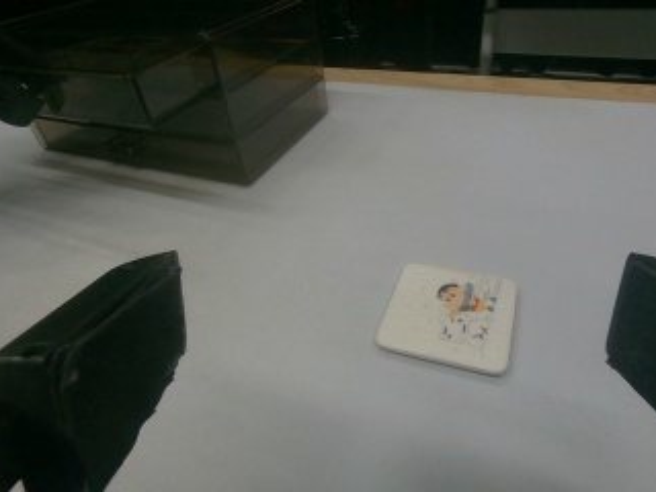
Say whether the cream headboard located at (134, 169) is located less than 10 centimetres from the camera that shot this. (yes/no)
I can't spot any cream headboard.
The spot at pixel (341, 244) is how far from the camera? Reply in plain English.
It's roughly 26.6 centimetres from the lens.
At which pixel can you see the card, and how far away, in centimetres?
(449, 316), 20.8 centimetres
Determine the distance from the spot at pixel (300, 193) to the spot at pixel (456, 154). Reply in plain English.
~12.1 centimetres
